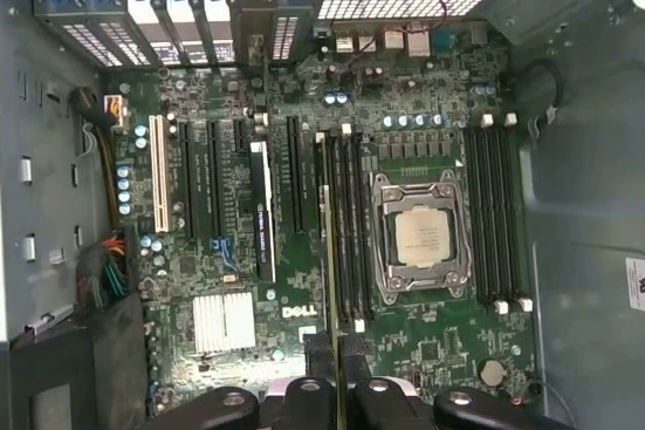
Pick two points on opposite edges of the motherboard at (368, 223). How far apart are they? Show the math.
Actual size ≈ 30.7 cm
Endpoints: (136, 247), (520, 208)
Apparent size = √((520 − 136)² + (247 − 208)²) = 386 px
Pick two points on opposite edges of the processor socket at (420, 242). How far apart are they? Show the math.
Actual size ≈ 8.2 cm
Endpoints: (417, 184), (424, 288)
Apparent size = √((424 − 417)² + (288 − 184)²) = 104 px
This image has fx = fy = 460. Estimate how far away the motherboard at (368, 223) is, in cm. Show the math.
Depth = focal length × actual size / apparent size = 460 × 30.7 / 386 = 36.6 cm
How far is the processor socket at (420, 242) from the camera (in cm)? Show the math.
Depth = focal length × actual size / apparent size = 460 × 8.2 / 104 = 36.3 cm
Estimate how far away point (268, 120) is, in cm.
29.6
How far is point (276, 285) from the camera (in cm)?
35.8
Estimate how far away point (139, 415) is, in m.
0.304
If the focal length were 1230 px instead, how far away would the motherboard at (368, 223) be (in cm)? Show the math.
Depth = focal length × actual size / apparent size = 1230 × 30.7 / 386 = 97.8 cm
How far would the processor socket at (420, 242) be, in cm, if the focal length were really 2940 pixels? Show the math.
Depth = focal length × actual size / apparent size = 2940 × 8.2 / 104 = 231.8 cm
